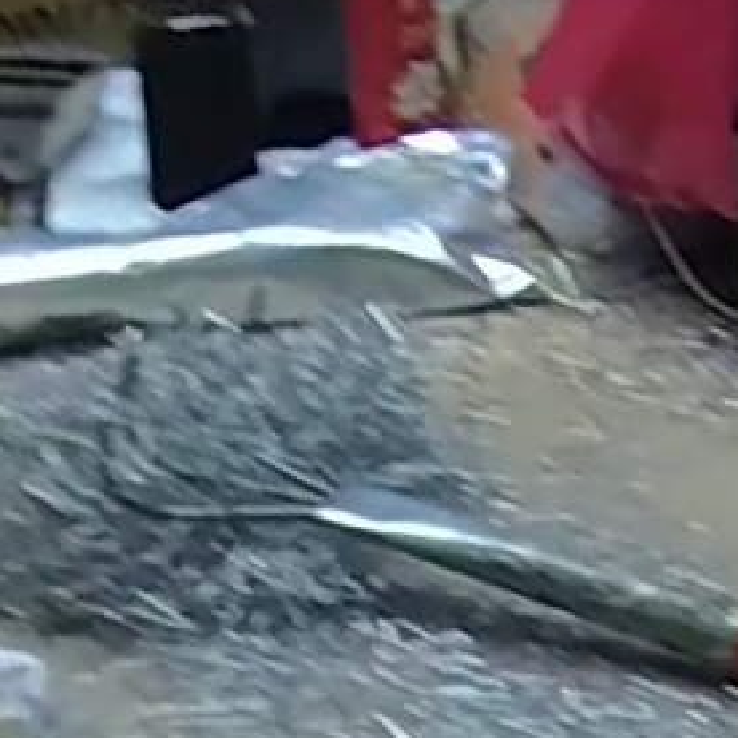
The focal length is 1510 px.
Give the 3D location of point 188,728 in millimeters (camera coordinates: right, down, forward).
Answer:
(-69, 139, 594)

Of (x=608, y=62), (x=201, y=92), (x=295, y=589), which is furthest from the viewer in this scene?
(x=201, y=92)

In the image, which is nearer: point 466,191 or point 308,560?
point 308,560

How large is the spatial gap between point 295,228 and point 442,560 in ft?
0.971

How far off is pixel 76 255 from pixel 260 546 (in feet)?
0.905

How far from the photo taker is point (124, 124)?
3.888 ft

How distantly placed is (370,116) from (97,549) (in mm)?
516

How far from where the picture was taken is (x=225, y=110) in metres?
1.070

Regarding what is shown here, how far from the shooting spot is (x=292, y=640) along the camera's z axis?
2.078 ft

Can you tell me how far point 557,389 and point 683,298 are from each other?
0.432 feet

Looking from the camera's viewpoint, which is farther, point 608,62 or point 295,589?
point 608,62

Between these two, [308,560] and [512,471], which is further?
[512,471]

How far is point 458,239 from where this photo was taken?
0.905 meters

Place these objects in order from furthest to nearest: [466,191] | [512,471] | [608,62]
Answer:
[466,191] > [608,62] > [512,471]

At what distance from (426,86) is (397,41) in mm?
37

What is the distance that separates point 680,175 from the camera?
0.871m

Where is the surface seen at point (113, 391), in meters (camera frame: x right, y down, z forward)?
(-0.108, 0.010, 0.657)

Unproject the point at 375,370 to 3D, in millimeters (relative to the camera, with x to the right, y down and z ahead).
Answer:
(4, 1, 726)

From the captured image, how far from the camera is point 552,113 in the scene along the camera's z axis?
0.915 meters

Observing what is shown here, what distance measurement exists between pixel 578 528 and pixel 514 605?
61mm

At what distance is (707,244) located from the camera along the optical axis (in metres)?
0.873

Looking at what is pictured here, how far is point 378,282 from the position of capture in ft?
2.938

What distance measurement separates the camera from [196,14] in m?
1.020
